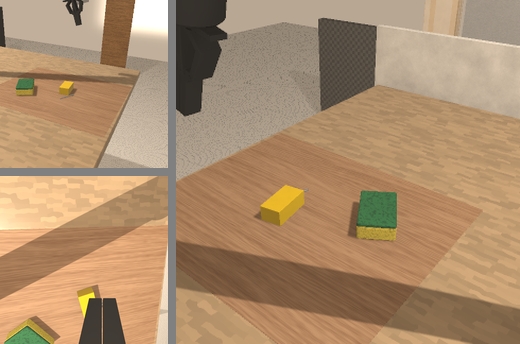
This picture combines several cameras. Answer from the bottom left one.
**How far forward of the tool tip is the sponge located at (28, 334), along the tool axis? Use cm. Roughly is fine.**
16cm

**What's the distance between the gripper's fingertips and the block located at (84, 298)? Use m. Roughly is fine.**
0.24m

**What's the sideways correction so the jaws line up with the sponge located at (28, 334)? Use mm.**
163mm left

